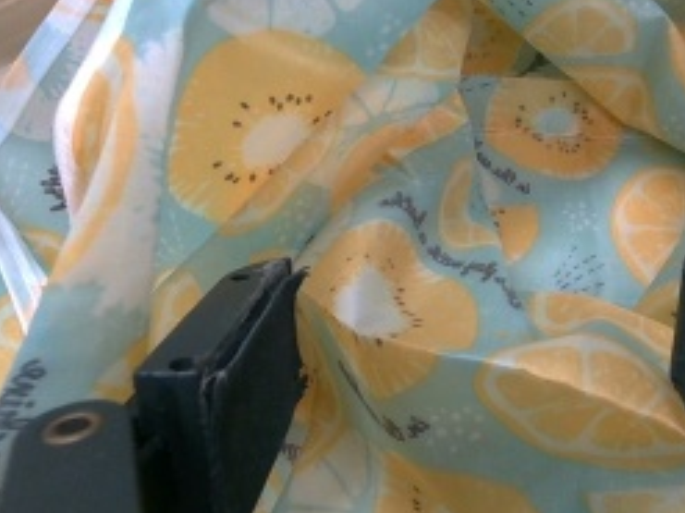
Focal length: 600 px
Distance of the rumpled fabric near [517, 198] from camera < 4 in?
A) Yes
B) No
B
Please tell me the depth of the point at [655, 26] as seen from the camera.
A) 12 in
B) 44 in
C) 6 in
D) 23 in
C
Which is farther away in this picture, the point at [589, 198] or the point at [242, 367]?
A) the point at [242, 367]
B) the point at [589, 198]
B
In this picture, how far from the camera is the point at [475, 79]?
A) 7 in
B) 10 in
A
how far away is the point at [29, 267] from the camera in this shot
A) 6 in
B) 3 in
A
